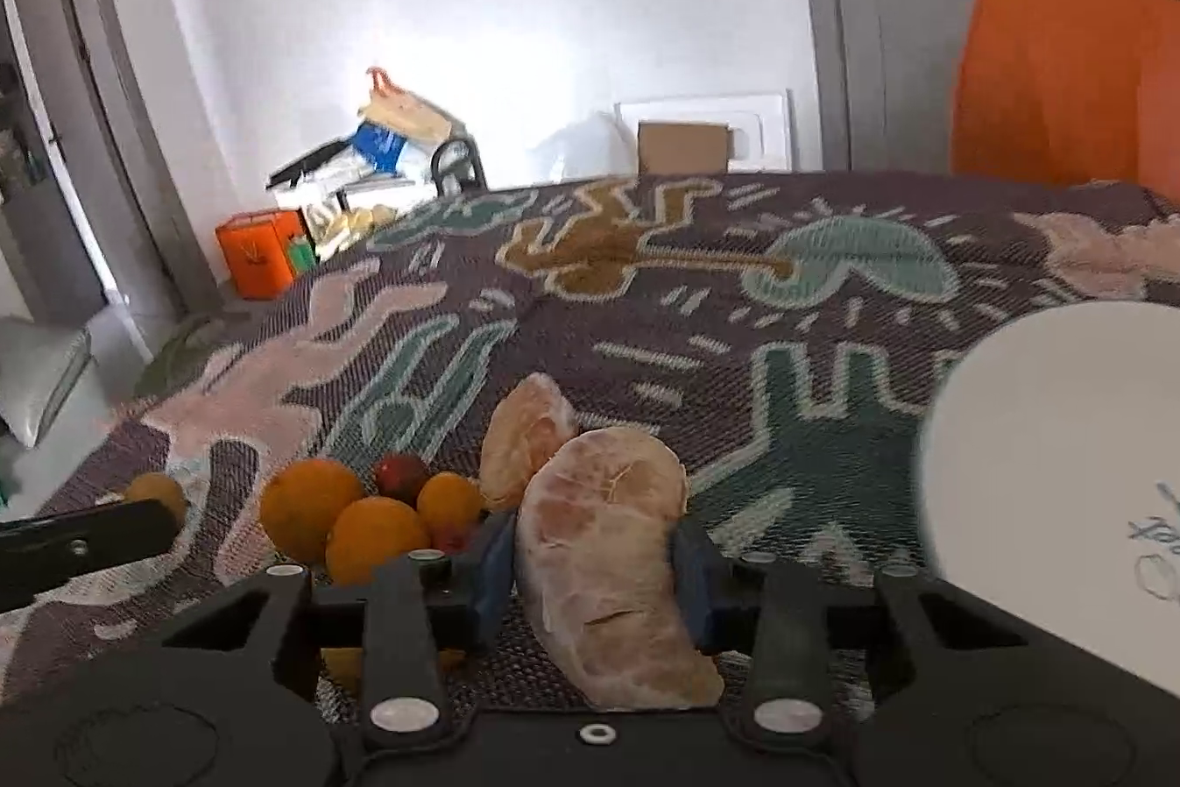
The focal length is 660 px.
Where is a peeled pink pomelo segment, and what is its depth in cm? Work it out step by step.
Pixel: (597, 517)
Edge pixels: (521, 590), (668, 565)
Size in pixels = √((668 − 521)² + (590 − 565)²) = 149 px
True size ≈ 2.8 cm
Depth = focal length × true size / size in pixels = 660 × 2.8 / 149 = 12.4 cm
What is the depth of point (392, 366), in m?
0.33
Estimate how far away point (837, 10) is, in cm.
130.6
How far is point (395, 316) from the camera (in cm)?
38.3
